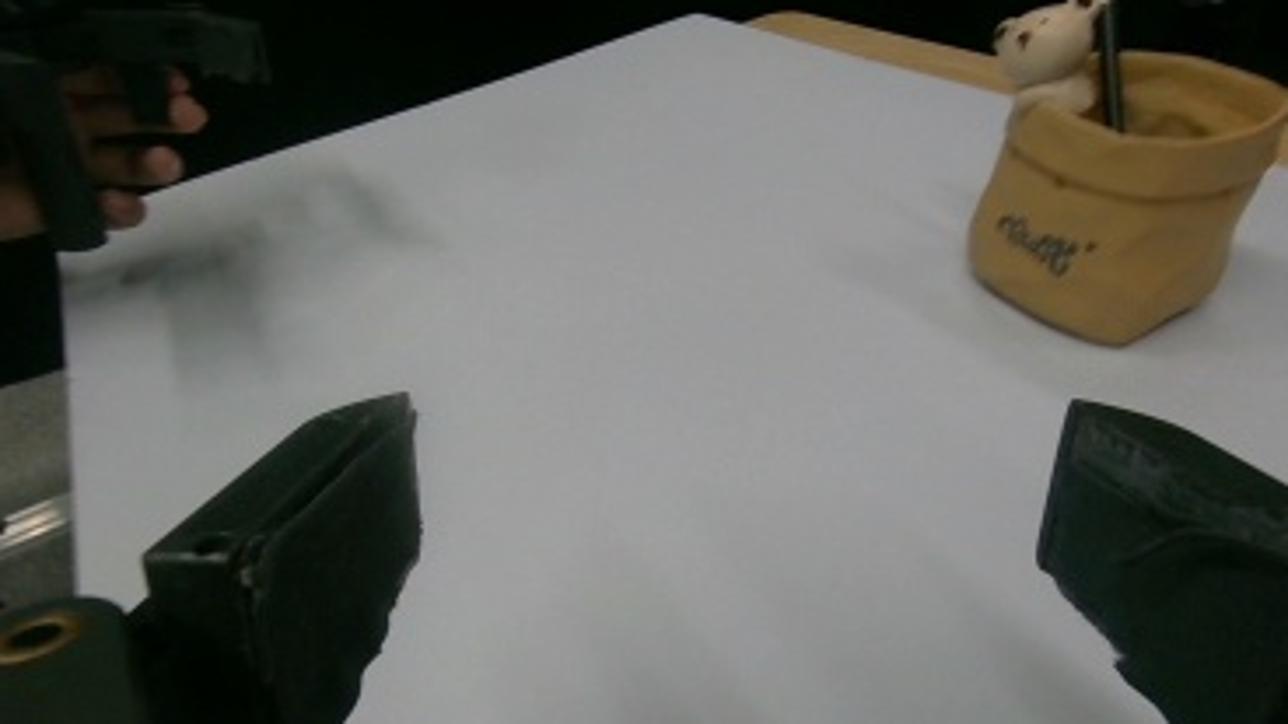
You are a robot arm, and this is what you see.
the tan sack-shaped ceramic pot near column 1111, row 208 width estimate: 7.6 centimetres
